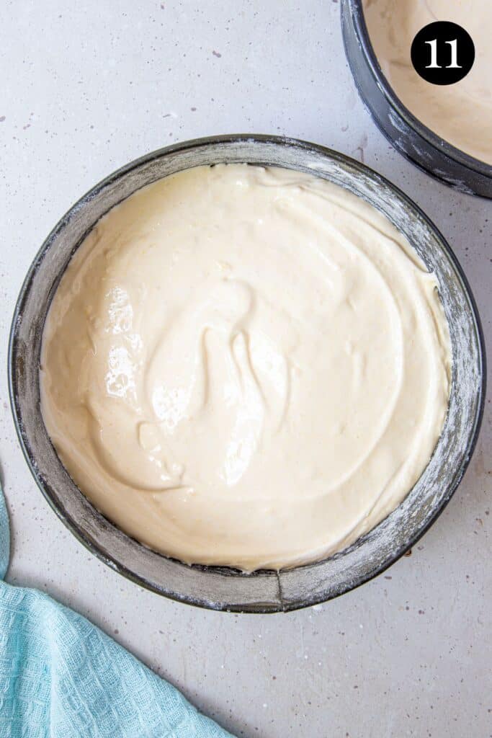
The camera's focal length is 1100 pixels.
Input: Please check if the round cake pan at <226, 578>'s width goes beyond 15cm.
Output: yes
